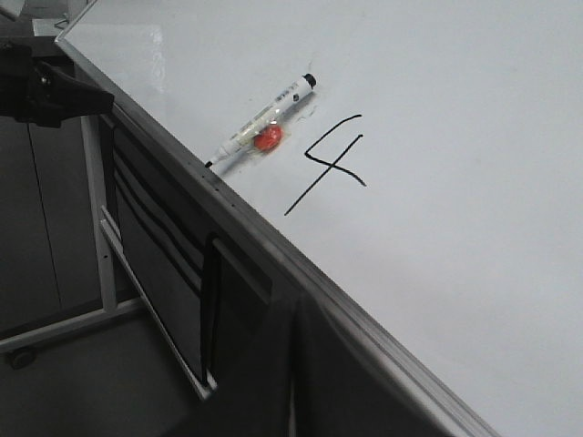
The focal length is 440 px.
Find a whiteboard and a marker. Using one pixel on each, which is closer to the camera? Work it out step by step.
Whiteboard: pixel (456, 248), depth: about 28.7 cm
Marker: pixel (302, 86), depth: about 41.0 cm
Comparison: 28.7 < 41.0
Closer to the camera: whiteboard
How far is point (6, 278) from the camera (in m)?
1.119
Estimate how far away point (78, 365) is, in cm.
121.5
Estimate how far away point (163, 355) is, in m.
1.215
